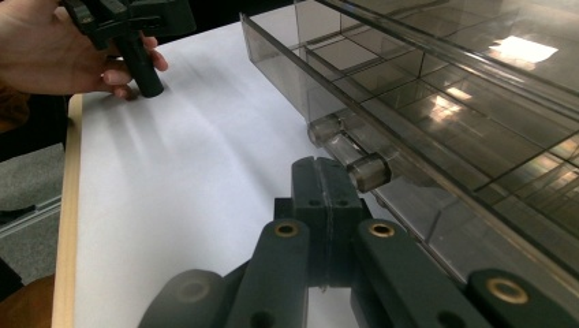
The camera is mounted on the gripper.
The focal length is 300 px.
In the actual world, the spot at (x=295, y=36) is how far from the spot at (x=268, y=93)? 0.114 metres or so.
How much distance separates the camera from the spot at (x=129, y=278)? About 0.176 metres.
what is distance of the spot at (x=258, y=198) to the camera Close to 0.205 metres.
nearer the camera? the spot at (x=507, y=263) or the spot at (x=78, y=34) The nearer one is the spot at (x=507, y=263).
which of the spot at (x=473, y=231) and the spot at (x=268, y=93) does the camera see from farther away It's the spot at (x=268, y=93).
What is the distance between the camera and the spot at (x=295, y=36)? I'd estimate 0.184 metres.
